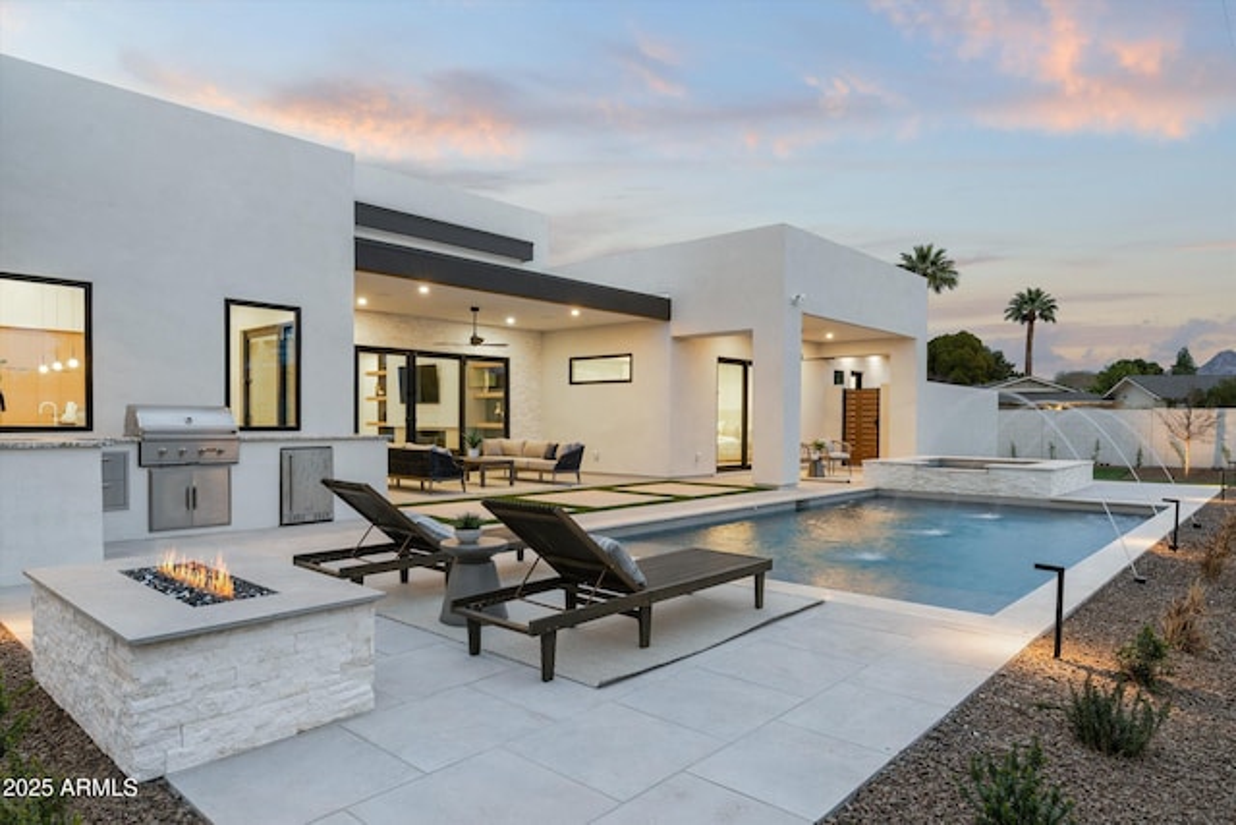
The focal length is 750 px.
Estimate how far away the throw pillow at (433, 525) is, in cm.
577.3
